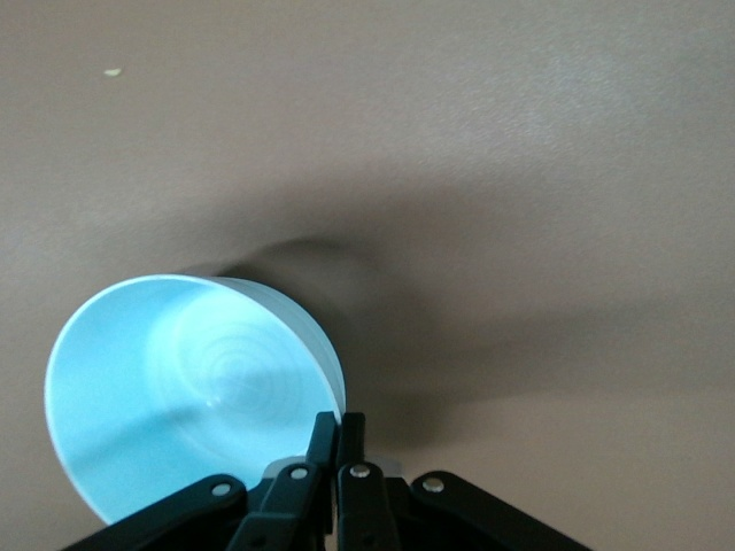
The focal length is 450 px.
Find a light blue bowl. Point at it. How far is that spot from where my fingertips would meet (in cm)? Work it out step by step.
Where the fingertips would meet: at (341, 439), depth ≈ 16.4 cm
Light blue bowl: at (185, 379), depth ≈ 19.8 cm
Ahead = object depth - fingertip depth = 19.8 - 16.4 = 3.4 cm
Right of the fingertips ≈ -7.2 cm
Down from the fingertips ≈ -1.4 cm
Straight-line distance = √(ahead² + right² + down²) = √(3.4² + (-7.2)² + (-1.4)²) = 8.1 cm
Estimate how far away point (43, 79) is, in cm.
18.5
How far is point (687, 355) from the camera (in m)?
0.171
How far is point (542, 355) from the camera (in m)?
0.179
